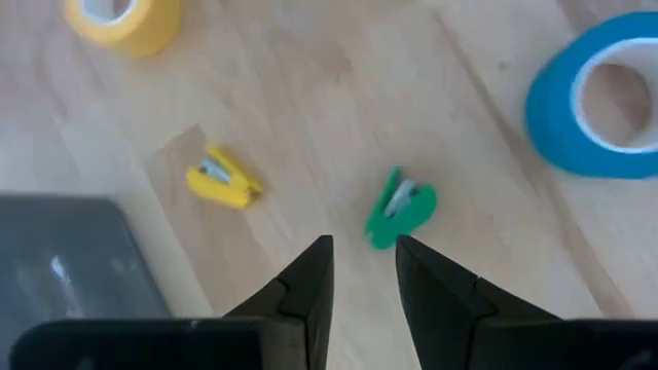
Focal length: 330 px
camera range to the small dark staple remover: No small dark staple remover in view.
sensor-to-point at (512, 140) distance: 15.1 centimetres.
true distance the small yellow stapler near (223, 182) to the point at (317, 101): 6.4 centimetres.
